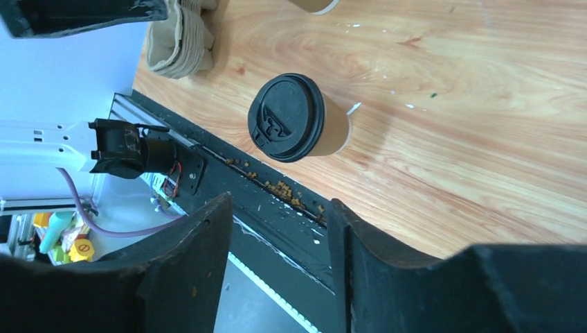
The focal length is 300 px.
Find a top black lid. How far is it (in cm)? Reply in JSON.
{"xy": [286, 112], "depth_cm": 29.1}
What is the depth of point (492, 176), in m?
0.275
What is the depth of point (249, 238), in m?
0.444
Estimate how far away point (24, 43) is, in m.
0.580
